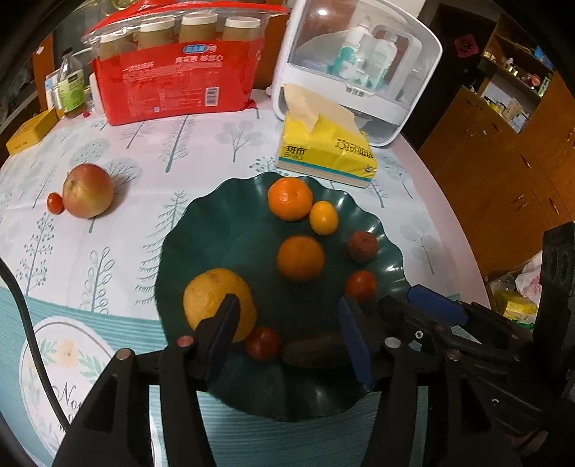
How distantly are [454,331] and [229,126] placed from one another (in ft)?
1.511

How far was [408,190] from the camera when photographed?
34.4 centimetres

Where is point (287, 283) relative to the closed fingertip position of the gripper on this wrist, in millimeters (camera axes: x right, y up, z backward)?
(2, -2, -70)

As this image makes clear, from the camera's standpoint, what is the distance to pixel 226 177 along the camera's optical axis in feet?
0.854

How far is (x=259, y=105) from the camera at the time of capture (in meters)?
0.384

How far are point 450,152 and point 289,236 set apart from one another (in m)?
1.910

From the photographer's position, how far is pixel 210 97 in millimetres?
303

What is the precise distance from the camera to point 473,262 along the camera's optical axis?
0.996 ft

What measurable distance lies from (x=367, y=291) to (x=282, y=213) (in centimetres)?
11.1

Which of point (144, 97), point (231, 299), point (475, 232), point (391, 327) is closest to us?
point (231, 299)

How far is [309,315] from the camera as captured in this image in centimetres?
18.9

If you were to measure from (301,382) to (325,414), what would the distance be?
0.114ft

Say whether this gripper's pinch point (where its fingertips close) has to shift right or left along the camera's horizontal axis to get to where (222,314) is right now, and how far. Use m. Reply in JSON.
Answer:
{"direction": "left", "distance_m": 0.029}

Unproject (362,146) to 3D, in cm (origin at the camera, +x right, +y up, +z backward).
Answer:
(10.5, 13.5, -27.3)

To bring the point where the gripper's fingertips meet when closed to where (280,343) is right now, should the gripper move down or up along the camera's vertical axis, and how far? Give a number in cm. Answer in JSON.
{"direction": "down", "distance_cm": 4.1}

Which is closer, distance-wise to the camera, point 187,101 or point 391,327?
point 391,327

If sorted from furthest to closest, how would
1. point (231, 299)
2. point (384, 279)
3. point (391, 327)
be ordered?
point (384, 279), point (391, 327), point (231, 299)

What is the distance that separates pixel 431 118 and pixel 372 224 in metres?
2.025

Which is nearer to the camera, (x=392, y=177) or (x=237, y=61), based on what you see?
(x=237, y=61)

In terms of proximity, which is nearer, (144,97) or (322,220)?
(322,220)

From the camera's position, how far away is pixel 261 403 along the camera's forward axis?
0.131 meters

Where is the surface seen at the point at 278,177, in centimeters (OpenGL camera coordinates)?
(-0.9, 7.4, -24.1)

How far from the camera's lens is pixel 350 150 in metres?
0.262

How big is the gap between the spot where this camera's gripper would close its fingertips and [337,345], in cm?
5.6

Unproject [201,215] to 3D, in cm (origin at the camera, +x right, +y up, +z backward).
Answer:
(-8.1, 2.7, -19.9)

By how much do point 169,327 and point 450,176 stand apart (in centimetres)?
198.4

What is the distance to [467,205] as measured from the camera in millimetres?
1229
